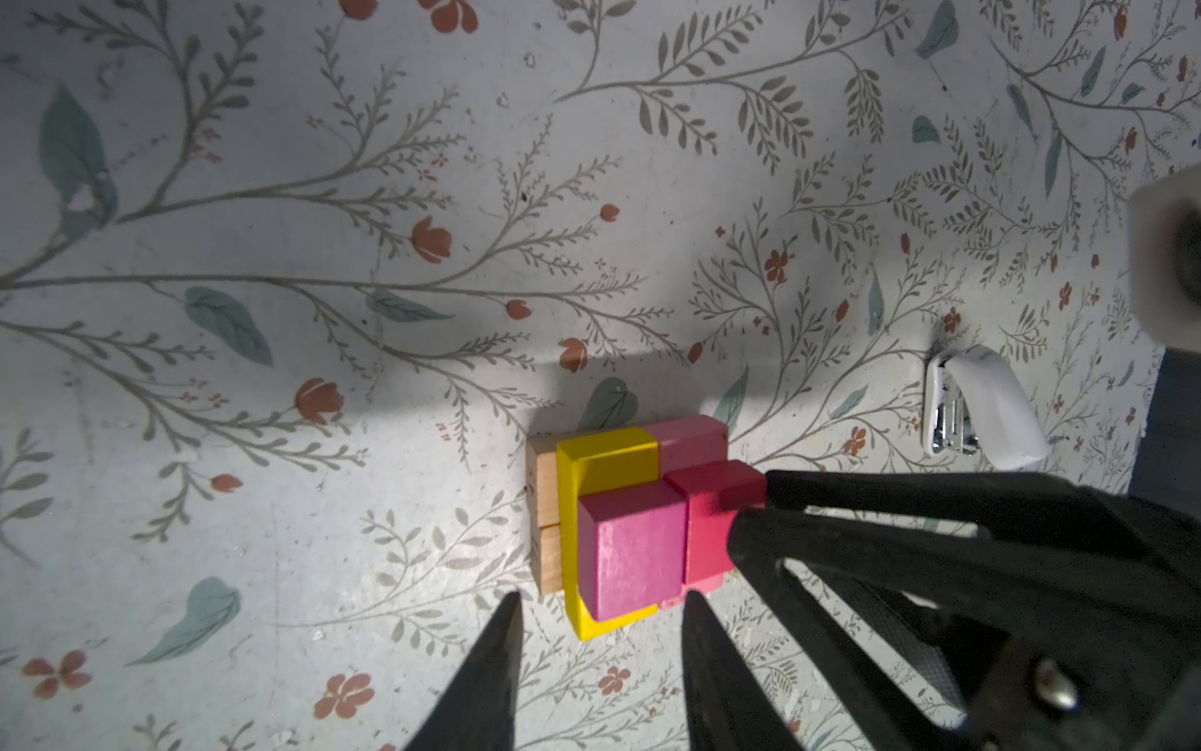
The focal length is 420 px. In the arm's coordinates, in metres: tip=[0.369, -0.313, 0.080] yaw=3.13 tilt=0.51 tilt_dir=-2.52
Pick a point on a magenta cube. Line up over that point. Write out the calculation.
Magenta cube: at (631, 520)
Spot straight below the gripper: (533, 515)
Gap right in the picture ≈ 0.020 m
Gap up in the picture ≈ 0.009 m
Picture right, in the arm's axes = (cos(yaw), sin(yaw)) = (cos(3.13), sin(3.13)) = (-1.000, 0.012)
Picture up, in the arm's axes = (-sin(yaw), cos(yaw)) = (-0.012, -1.000)
Move = gap right * picture right + gap up * picture up = 0.020 * (-1.000, 0.012) + 0.009 * (-0.012, -1.000) = (-0.020, -0.009) m
Goal = tip + move = (0.369, -0.313) + (-0.020, -0.009) = (0.349, -0.322) m
Distance to move = sqrt((-0.020)^2 + (-0.009)^2) = 0.022 m
Lined up already (within 0.02 m)? 0.022 >= 0.02, so no
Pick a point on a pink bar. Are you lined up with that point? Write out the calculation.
Pink bar: at (723, 486)
Spot straight below the gripper: (533, 515)
Gap right in the picture ≈ 0.052 m
Gap up in the picture ≈ 0.013 m
Picture right, in the arm's axes = (cos(yaw), sin(yaw)) = (cos(3.13), sin(3.13)) = (-1.000, 0.012)
Picture up, in the arm's axes = (-sin(yaw), cos(yaw)) = (-0.012, -1.000)
Move = gap right * picture right + gap up * picture up = 0.052 * (-1.000, 0.012) + 0.013 * (-0.012, -1.000) = (-0.052, -0.012) m
Goal = tip + move = (0.369, -0.313) + (-0.052, -0.012) = (0.317, -0.325) m
Distance to move = sqrt((-0.052)^2 + (-0.012)^2) = 0.053 m
Lined up (within 0.02 m)? 0.053 >= 0.02, so no
